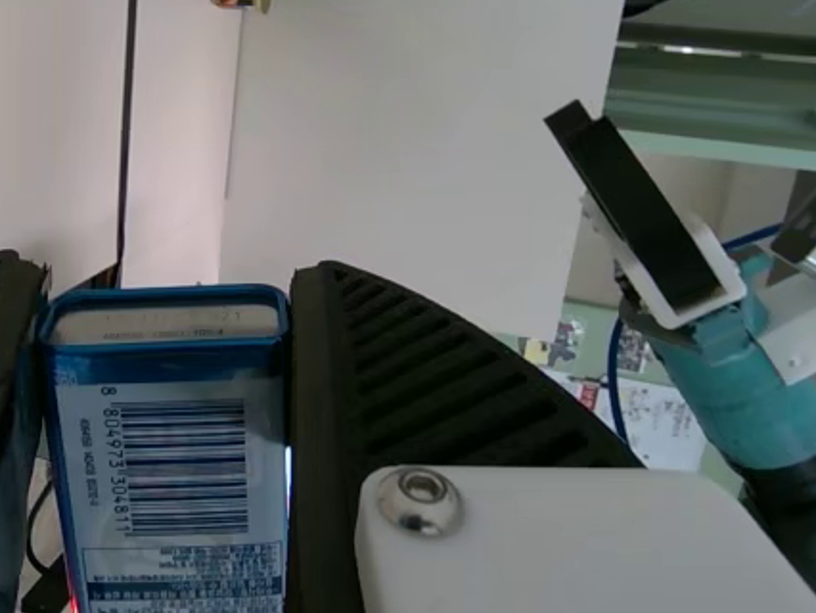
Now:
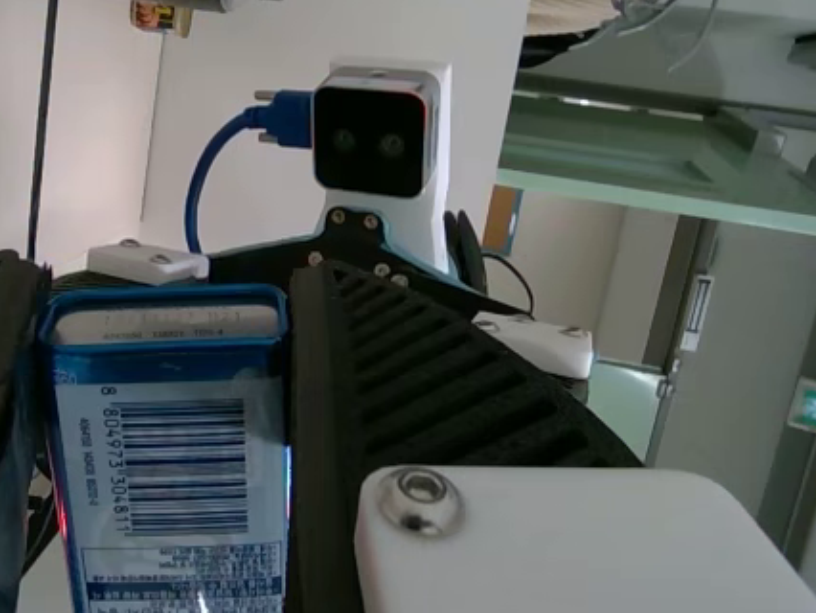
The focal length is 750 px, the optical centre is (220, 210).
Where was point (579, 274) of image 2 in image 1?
hidden
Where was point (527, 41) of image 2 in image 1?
out of view
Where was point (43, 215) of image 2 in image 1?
[130, 202]
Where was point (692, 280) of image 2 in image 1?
[812, 239]
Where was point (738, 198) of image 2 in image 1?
out of view
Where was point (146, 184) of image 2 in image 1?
[229, 162]
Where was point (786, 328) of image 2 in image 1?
out of view
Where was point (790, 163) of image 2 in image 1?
out of view
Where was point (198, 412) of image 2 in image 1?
moved
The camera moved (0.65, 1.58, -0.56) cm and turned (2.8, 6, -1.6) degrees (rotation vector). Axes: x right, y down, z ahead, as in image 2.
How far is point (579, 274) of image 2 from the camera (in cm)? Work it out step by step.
Same point in image 1: hidden, so can't triangulate
Estimated depth ≈ 243.9 cm
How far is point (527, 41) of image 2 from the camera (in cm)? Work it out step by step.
Same point in image 1: out of view, so can't triangulate
Estimated depth ≈ 148.5 cm
